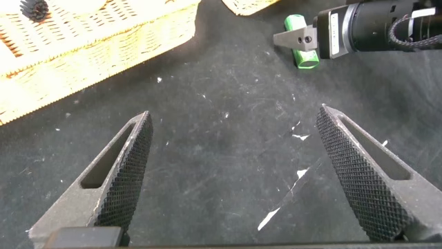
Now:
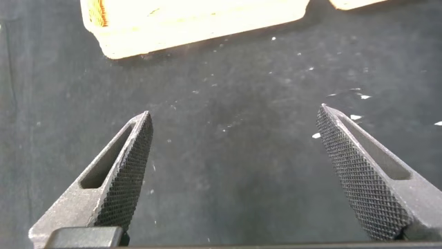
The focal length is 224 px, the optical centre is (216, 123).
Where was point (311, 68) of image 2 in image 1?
[227, 113]
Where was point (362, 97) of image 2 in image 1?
[300, 138]
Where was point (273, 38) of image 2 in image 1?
[159, 79]
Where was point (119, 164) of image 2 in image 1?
on the gripper
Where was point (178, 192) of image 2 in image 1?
out of view
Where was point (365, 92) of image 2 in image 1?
[301, 129]
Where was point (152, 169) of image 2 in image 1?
out of view
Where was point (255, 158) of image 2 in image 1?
out of view
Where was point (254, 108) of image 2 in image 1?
[158, 217]
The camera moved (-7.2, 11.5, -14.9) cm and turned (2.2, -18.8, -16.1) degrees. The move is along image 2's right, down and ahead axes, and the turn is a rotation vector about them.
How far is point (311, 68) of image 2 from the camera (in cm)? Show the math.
Match in image 1: (227, 113)
Lens distortion: small
With the camera's turn undone = (227, 113) rotated by (-2.2, 18.8, 16.1) degrees = (305, 136)
Parallax in y = 136 − 68 = 68 px
Pixels from centre = 136 − 123 = 13 px
Depth = (focal length × move down − pixels from centre × move ahead) ÷ parallax = (224 × 11.5 − 13 × (-14.9)) ÷ 68 = (2576 − (-193.7)) ÷ 68 = 2769.7 ÷ 68 = 40.7 cm
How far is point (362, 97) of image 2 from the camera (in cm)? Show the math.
Match in image 1: (300, 138)
Lens distortion: small
With the camera's turn undone = (300, 138) rotated by (-2.2, 18.8, 16.1) degrees = (388, 190)
Parallax in y = 190 − 97 = 93 px
Pixels from centre = 190 − 123 = 67 px
Depth = (focal length × move down − pixels from centre × move ahead) ÷ parallax = (224 × 11.5 − 67 × (-14.9)) ÷ 93 = (2576 − (-998.3)) ÷ 93 = 3574.3 ÷ 93 = 38.4 cm
